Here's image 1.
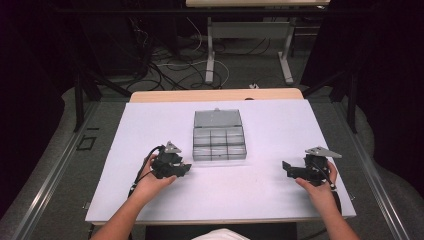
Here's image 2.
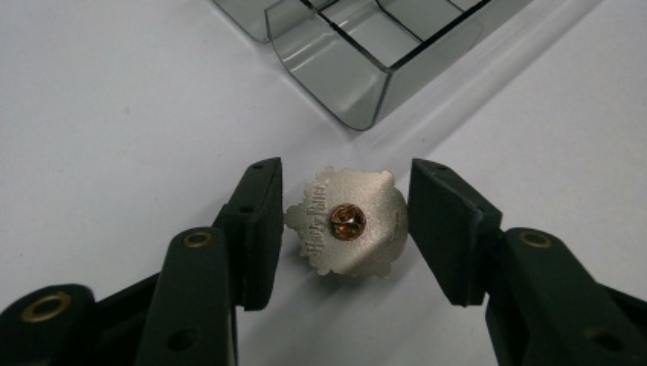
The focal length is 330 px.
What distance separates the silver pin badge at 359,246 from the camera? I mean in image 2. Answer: About 3.7 inches.
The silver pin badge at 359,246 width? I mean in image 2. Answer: roughly 1.4 inches
